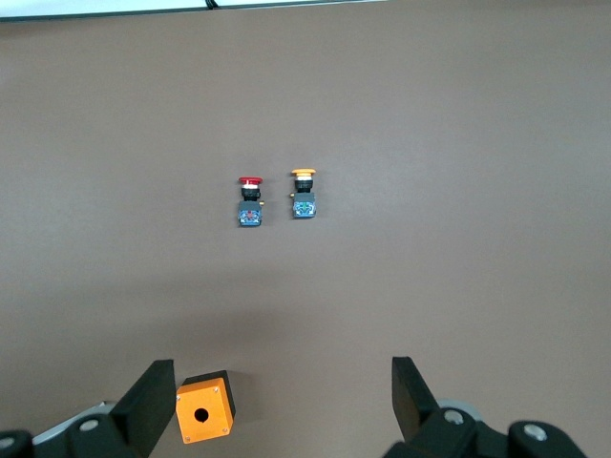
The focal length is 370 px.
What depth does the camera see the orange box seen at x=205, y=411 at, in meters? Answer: ~0.560 meters
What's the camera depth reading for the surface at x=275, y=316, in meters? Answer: ~0.618 meters
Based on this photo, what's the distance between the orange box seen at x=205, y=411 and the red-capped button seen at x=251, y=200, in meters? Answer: ~0.332 meters
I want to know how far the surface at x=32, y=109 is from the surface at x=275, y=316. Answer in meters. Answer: ~0.522 meters
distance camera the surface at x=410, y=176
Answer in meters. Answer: ~0.616 meters
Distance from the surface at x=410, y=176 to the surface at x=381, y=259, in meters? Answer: ~0.147 meters
